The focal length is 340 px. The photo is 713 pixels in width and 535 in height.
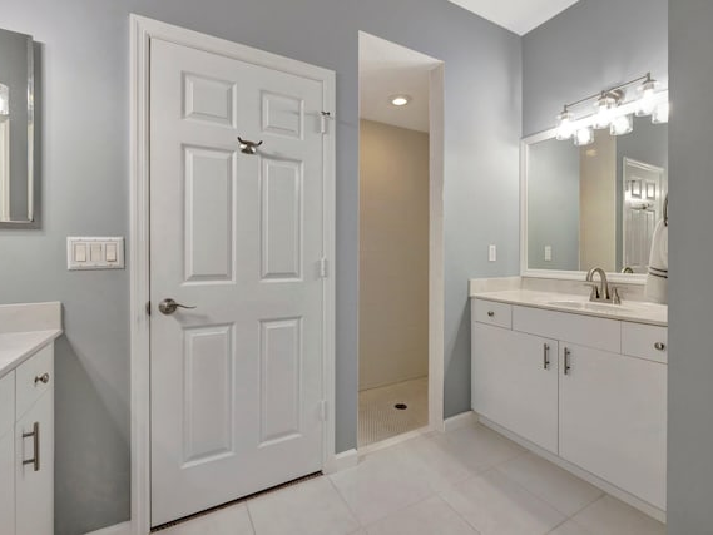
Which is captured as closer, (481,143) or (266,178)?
(266,178)

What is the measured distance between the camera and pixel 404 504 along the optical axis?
1549mm

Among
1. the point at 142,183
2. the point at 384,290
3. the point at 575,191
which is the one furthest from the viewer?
the point at 384,290

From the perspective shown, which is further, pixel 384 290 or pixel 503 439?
pixel 384 290

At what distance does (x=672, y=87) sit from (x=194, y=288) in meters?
1.69

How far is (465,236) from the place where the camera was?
88.9 inches

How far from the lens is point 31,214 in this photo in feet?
4.06

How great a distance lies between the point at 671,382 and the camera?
2.66 feet

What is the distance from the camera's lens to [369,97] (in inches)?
102

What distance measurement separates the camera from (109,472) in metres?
1.36

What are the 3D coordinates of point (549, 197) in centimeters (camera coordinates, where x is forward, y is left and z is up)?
(237, -138, 50)

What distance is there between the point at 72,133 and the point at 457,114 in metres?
2.02

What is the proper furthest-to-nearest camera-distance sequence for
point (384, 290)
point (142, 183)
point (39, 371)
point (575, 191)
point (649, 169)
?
point (384, 290), point (575, 191), point (649, 169), point (142, 183), point (39, 371)

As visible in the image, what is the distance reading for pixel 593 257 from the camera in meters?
2.12

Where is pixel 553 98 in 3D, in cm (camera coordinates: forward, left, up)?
(229, -136, 117)

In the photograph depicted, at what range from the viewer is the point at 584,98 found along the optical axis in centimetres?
211

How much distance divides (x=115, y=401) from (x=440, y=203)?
1.94 metres

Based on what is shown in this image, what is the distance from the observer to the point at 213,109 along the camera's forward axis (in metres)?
1.48

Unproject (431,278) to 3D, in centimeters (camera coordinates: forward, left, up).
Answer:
(225, -51, -7)

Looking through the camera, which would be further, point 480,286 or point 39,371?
point 480,286

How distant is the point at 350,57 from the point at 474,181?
1.10m

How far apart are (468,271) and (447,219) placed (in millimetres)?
387

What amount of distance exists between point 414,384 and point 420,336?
458 mm
